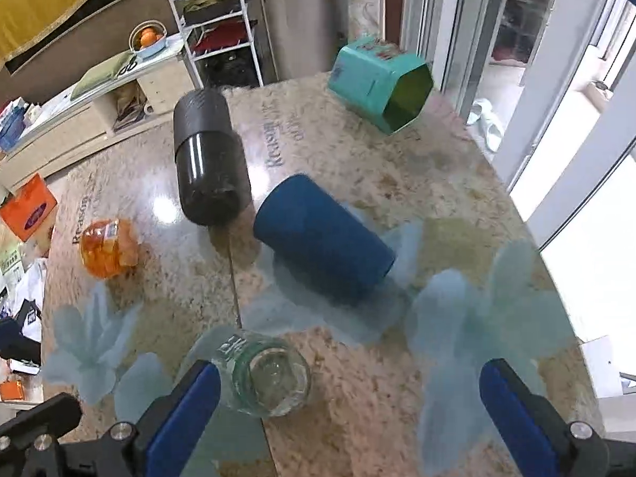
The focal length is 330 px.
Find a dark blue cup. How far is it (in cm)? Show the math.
Position in the image: (309, 231)
Edge pixels: (268, 196), (374, 287)
Size in pixels = √((374 - 268)² + (287 - 196)²) = 140 px
True size ≈ 11.6 cm
Distance from the camera = focal length × true size / size in pixels = 330 × 11.6 / 140 = 27.3 cm
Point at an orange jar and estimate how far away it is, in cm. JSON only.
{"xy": [109, 242], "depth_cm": 27.3}
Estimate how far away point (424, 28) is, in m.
1.19
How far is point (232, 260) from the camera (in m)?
0.32
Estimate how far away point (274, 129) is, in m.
0.40
